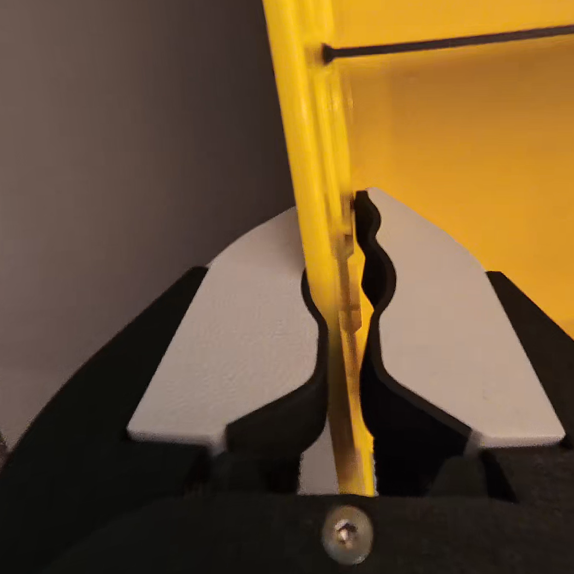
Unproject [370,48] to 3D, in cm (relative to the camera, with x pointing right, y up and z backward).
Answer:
(2.5, 7.0, -11.8)

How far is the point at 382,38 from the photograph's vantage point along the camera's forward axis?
0.15m

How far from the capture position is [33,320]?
23.5 centimetres

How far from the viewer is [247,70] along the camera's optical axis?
16.7 cm

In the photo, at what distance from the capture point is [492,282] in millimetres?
87

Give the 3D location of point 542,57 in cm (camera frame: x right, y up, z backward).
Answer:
(9.9, 8.9, -14.7)

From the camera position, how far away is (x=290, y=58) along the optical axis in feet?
0.26

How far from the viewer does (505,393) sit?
68mm

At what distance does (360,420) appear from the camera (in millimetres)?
133

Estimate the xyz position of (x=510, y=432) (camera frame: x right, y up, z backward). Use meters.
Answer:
(0.033, -0.021, -0.064)

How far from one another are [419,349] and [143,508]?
4.6cm

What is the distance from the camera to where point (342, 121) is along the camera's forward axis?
0.14 m

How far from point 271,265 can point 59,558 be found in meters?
0.06

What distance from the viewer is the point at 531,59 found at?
0.15 meters
